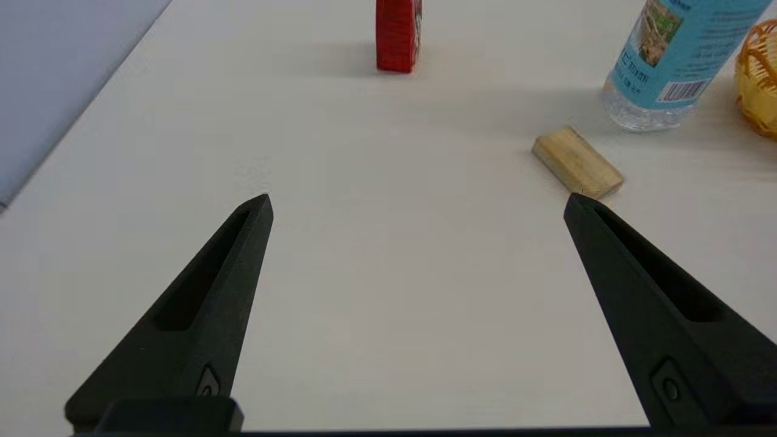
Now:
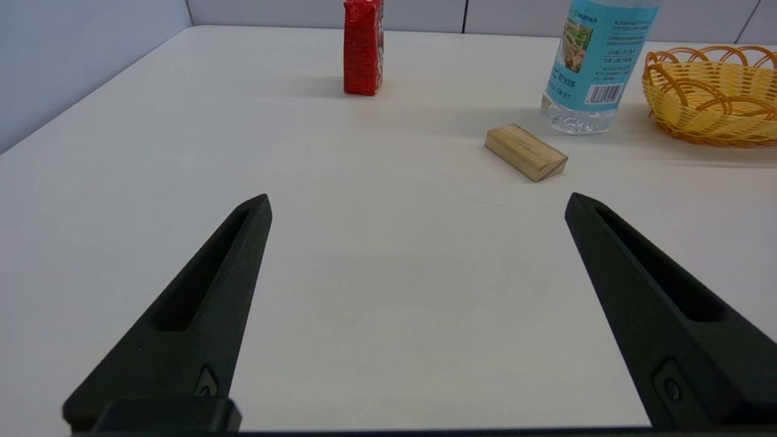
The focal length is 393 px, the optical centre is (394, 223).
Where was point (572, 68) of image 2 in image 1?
[647, 60]
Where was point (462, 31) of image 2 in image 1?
out of view
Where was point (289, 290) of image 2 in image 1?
[325, 347]
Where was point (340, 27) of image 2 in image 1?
out of view
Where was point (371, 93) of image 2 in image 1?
[407, 70]
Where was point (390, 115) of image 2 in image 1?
[428, 103]
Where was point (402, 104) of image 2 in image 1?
[441, 85]
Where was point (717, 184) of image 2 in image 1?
out of view
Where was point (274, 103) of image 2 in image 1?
[301, 86]
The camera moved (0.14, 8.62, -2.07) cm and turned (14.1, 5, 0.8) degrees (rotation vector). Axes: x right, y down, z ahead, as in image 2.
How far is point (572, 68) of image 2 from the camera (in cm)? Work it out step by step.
In image 1: (647, 60)
Lens distortion: small
Without the rotation = (647, 60) rotated by (-14.1, -5, -0.8) degrees = (585, 167)
Shift in y = 167 - 68 = 99 px
Pixels from centre = 167 - 223 = -56 px
Depth = (focal length · move down - pixels from centre · move ahead) / shift = (393 · 8.62 - (-56) · (-2.07)) / 99 = (3387.66 - 115.92) / 99 = 3271.74 / 99 = 33.0 cm
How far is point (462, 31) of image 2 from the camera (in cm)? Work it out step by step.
In image 1: out of view, so can't triangulate
Estimated depth ≈ 58.9 cm
